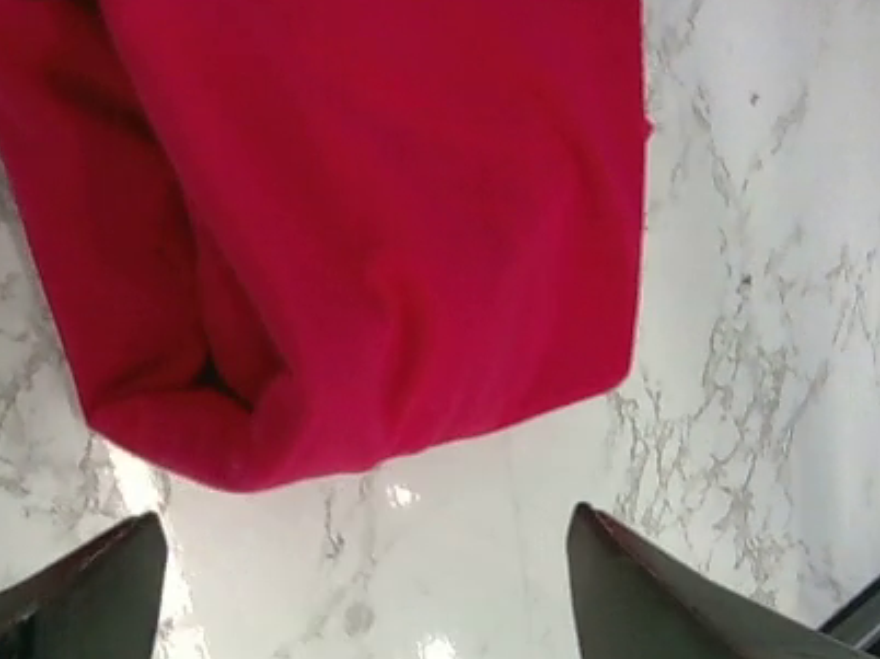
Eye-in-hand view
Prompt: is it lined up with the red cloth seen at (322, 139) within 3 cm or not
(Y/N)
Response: Y.

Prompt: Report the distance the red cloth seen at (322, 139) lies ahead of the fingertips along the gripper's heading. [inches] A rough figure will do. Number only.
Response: 4

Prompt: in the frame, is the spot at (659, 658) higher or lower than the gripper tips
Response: Lower.

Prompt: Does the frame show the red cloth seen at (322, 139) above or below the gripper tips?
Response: Above.

